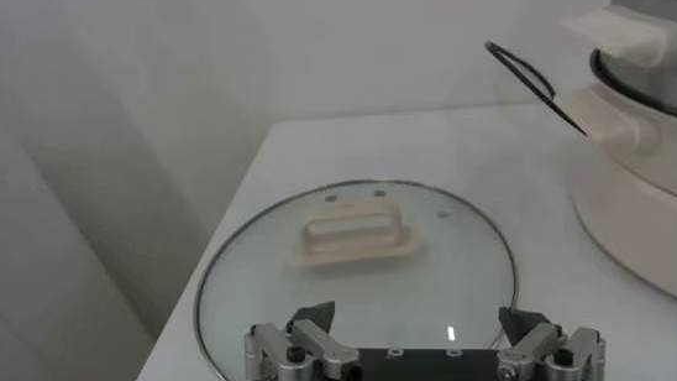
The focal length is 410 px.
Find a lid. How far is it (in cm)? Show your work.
Location: (387, 248)
Opposite edges: (195, 304), (508, 248)
Size in the image = √((508 − 195)² + (304 − 248)²) = 318 px
Physical size ≈ 28.5 cm
Depth = focal length × physical size ÷ size in the image = 410 × 28.5 ÷ 318 = 36.7 cm
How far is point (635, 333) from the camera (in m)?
0.31
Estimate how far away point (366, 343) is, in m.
0.32
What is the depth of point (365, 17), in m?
0.56
